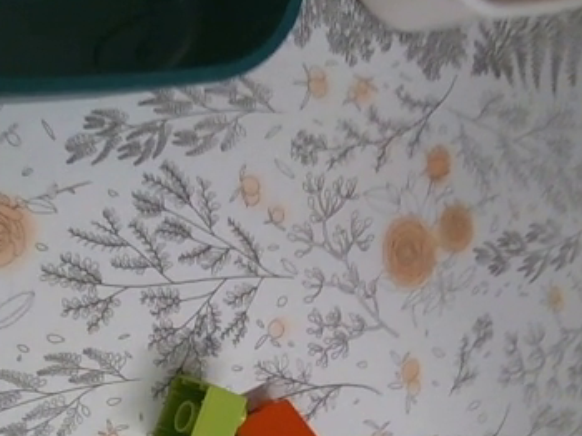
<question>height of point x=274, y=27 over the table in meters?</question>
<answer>0.064 m</answer>
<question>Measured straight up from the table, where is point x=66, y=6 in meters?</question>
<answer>0.000 m</answer>
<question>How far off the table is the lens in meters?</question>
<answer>0.258 m</answer>
